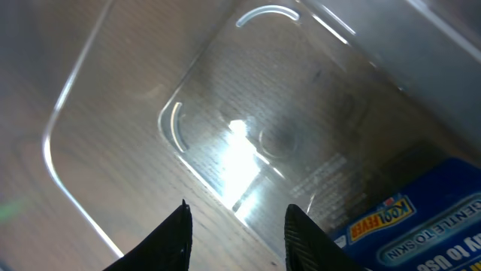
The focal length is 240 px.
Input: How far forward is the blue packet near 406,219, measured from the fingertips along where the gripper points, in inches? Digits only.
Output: 0.3
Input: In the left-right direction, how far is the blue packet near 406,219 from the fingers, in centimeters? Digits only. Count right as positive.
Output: 7.1
